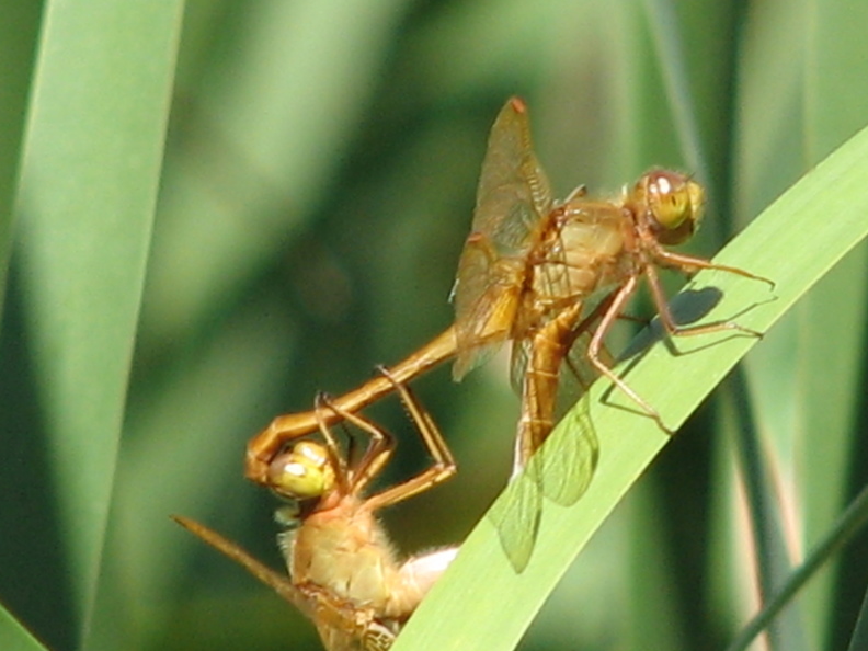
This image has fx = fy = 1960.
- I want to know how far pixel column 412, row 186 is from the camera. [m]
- Looks like 0.172 metres.
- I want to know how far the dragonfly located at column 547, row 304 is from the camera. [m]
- Looks like 0.147 metres.
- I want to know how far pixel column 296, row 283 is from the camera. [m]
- Looks like 0.168 metres.
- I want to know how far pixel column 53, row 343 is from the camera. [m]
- Looks like 0.112 metres.
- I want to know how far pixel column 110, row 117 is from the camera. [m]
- Looks like 0.112 metres.
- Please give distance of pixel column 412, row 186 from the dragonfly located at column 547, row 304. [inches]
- Just about 1.1 inches.
